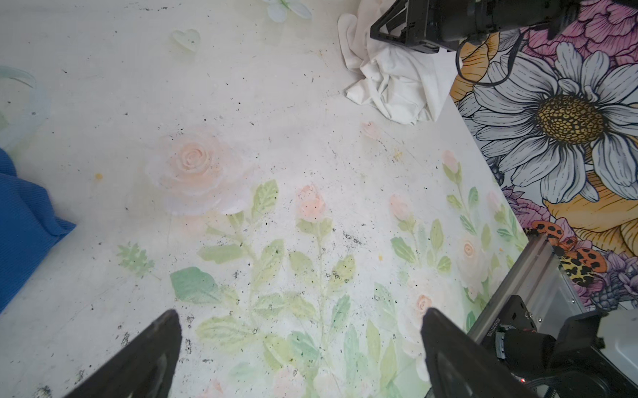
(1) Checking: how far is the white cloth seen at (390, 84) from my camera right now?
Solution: It's roughly 444 millimetres from the lens.
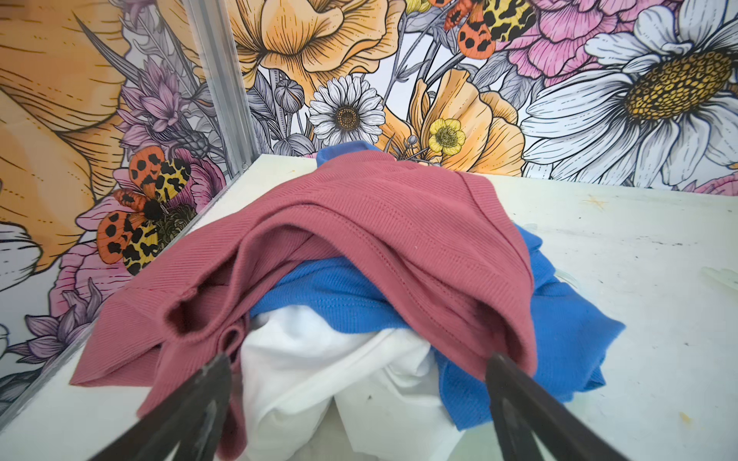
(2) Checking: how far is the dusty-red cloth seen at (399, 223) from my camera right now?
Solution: It's roughly 139 millimetres from the lens.
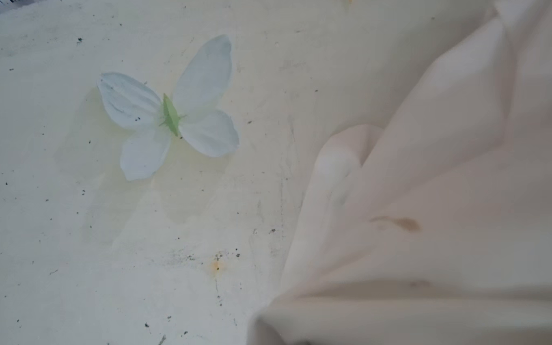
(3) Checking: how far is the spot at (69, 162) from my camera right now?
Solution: It's roughly 204 millimetres from the lens.
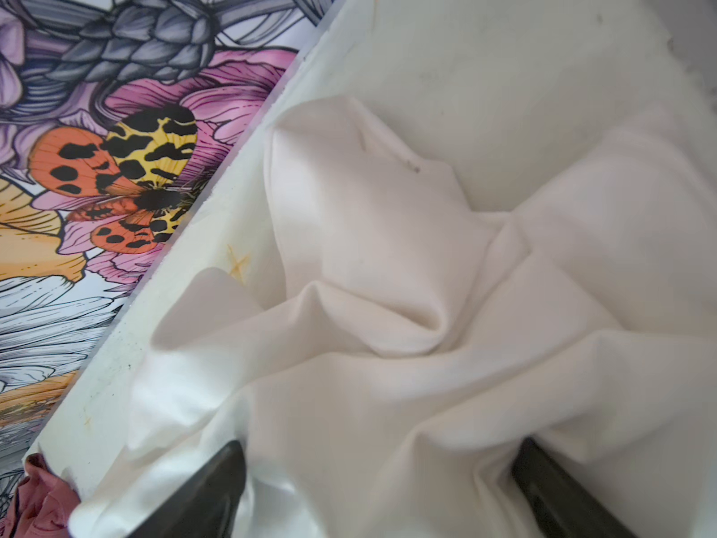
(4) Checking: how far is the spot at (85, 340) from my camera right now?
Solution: It's roughly 387 millimetres from the lens.
